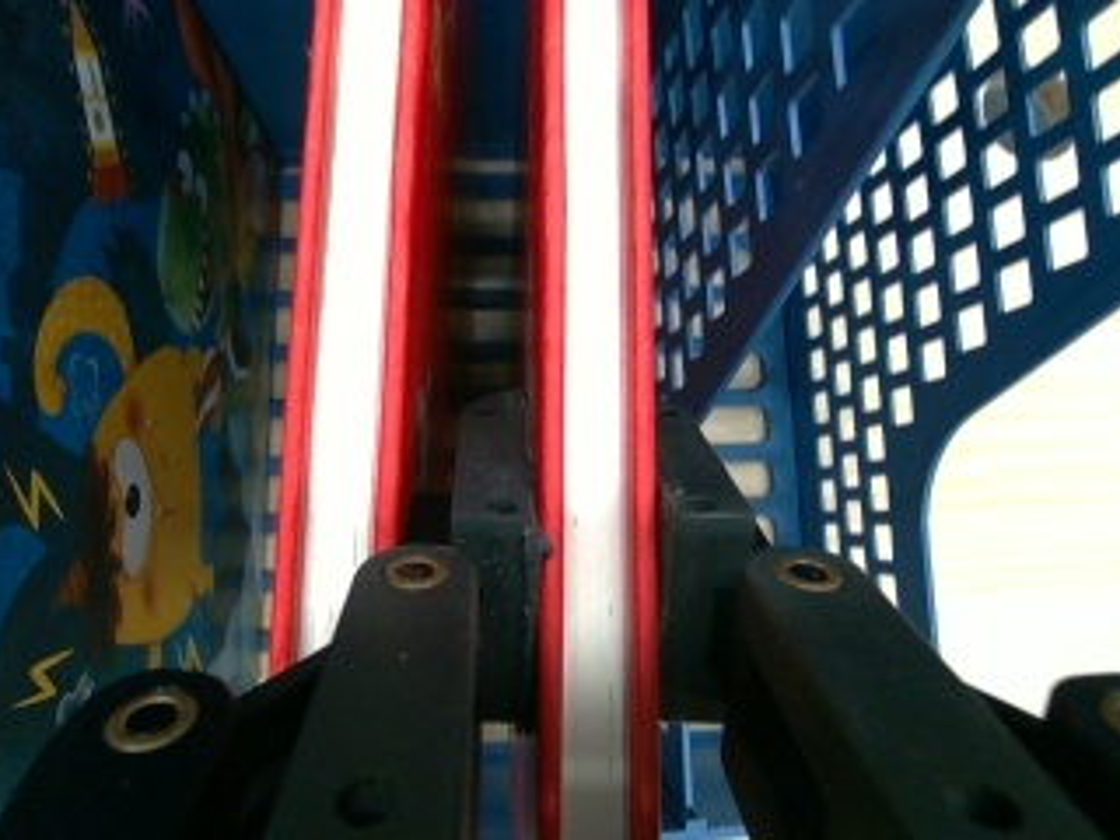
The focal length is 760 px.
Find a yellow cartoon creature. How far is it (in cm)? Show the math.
Pixel: (138, 579)
Opposite edges: (124, 309), (124, 642)
Apparent span = 642 - 309 = 333 px
True span ≈ 8.2 cm
Depth = focal length * true span / apparent span = 760 * 8.2 / 333 = 18.7 cm
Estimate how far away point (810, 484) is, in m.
0.316
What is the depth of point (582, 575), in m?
0.079
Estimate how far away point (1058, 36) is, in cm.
18.9
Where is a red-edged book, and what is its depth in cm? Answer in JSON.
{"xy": [376, 159], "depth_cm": 9.0}
